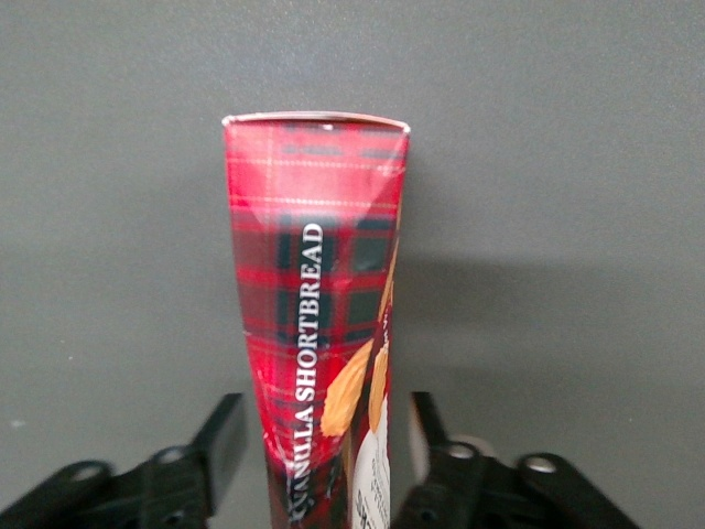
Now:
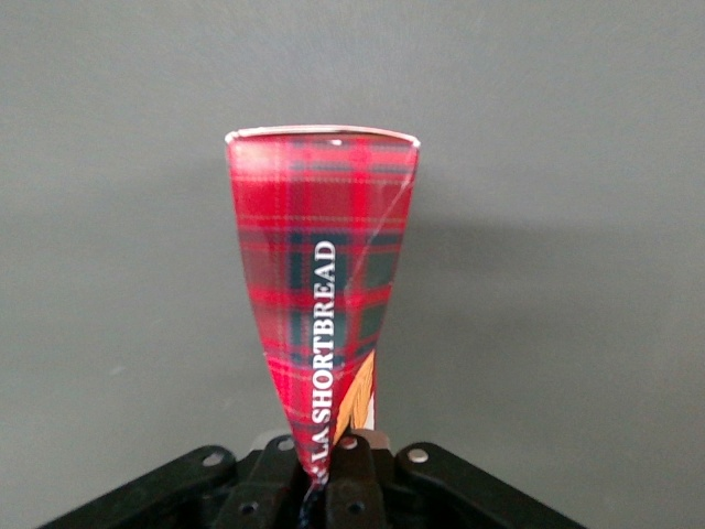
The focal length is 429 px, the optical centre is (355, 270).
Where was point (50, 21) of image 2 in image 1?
out of view
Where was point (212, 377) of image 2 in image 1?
[147, 430]
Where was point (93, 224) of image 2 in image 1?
out of view
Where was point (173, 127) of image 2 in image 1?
[96, 98]
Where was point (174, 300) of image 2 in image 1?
[98, 327]
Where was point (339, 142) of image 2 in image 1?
moved
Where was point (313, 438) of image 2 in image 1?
moved
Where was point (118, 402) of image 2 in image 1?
[23, 464]
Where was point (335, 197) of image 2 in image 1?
moved
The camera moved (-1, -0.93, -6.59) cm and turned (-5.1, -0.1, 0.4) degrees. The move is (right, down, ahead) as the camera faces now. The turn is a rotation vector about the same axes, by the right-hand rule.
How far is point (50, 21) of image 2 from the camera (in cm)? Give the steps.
In image 1: out of view, so can't triangulate
Depth by eye ≈ 23.2 cm
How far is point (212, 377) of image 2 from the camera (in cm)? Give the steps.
In image 1: (147, 430)
Lens distortion: small
With the camera's turn undone = (147, 430) rotated by (5.1, 0.1, -0.4) degrees = (155, 389)
Parallax in x = 155 − 212 = -57 px
Pixels from centre = 155 − 355 = -200 px
Depth = (focal length × move right − pixels from centre × move ahead) / parallax = (429 × (-1) − (-200) × (-6.59)) / (-57) = (-429 − 1318) / (-57) = -1747 / (-57) = 30.6 cm
